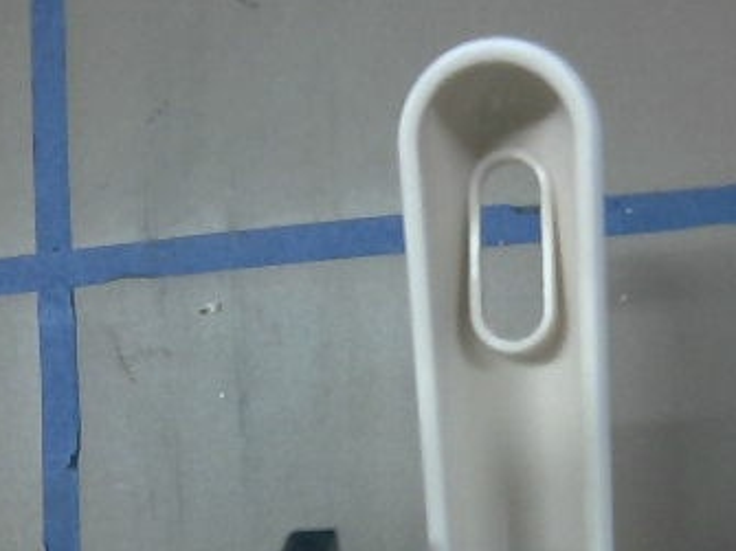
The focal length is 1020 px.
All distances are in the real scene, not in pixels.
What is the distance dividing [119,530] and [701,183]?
0.167m

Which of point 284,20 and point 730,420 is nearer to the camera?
point 730,420

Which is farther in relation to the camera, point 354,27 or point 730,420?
point 354,27

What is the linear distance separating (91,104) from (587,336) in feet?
0.559

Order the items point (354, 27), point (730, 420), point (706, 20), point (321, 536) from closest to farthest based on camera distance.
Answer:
point (321, 536) < point (730, 420) < point (706, 20) < point (354, 27)

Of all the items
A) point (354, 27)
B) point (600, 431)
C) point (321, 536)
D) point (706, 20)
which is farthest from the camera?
point (354, 27)

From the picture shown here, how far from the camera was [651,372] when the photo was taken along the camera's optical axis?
0.763ft

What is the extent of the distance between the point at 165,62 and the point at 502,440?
6.29 inches

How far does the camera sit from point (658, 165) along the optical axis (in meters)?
0.242

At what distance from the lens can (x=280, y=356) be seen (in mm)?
257

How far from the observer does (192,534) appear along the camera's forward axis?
0.254m

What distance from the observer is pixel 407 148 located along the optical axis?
0.565 ft

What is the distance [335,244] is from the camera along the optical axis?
0.259 meters

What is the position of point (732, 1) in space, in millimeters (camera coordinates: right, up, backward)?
(89, 67, -245)

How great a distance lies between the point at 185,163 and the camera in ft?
0.897

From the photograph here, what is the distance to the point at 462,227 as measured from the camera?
0.172 metres

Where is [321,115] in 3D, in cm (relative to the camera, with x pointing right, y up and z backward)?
(-1.1, 4.1, -26.6)

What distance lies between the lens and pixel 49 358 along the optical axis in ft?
0.894

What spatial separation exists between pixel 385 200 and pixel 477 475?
0.350ft

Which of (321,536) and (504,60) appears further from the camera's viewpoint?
(504,60)

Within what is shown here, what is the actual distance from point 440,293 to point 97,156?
0.467 feet

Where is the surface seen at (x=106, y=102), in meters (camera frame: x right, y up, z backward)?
(-0.068, 0.046, -0.282)
